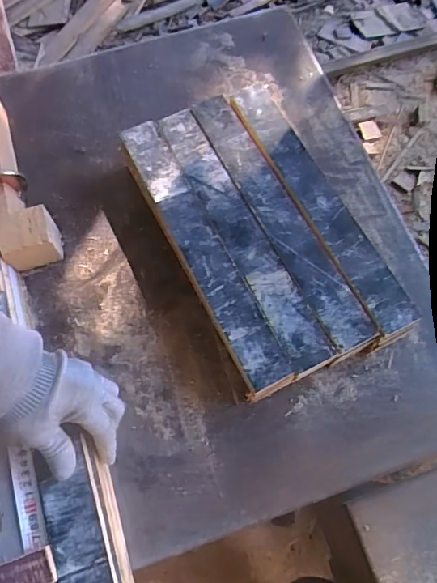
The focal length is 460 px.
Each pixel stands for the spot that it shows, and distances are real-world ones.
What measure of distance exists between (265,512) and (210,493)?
2.47 inches

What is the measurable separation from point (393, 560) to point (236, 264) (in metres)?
0.36

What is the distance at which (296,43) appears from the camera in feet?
2.39

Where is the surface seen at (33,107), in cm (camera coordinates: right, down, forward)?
(-28.2, -28.1, 70.3)

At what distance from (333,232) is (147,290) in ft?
0.80

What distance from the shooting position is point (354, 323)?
0.50 m

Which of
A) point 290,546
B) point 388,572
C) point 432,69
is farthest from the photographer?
point 290,546

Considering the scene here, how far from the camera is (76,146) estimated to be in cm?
66.8

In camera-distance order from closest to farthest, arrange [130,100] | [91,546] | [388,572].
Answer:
[91,546], [388,572], [130,100]

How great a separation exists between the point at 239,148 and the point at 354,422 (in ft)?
1.19

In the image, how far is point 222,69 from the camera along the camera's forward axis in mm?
720

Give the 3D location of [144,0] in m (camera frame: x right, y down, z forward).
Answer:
(-0.270, -1.059, 1.678)

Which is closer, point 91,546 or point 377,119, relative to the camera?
point 91,546

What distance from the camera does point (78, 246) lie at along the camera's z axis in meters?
0.62

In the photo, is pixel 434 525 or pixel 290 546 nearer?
pixel 434 525

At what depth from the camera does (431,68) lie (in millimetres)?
787

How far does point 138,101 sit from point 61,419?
1.601ft

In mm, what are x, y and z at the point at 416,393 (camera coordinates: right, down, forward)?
(231, 119, 538)

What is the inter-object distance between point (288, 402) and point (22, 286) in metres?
0.37

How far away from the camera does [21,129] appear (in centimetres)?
68.3

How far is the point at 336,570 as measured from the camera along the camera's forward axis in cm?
62.7

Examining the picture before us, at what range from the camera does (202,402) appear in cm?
54.1

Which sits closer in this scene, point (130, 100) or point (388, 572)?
point (388, 572)
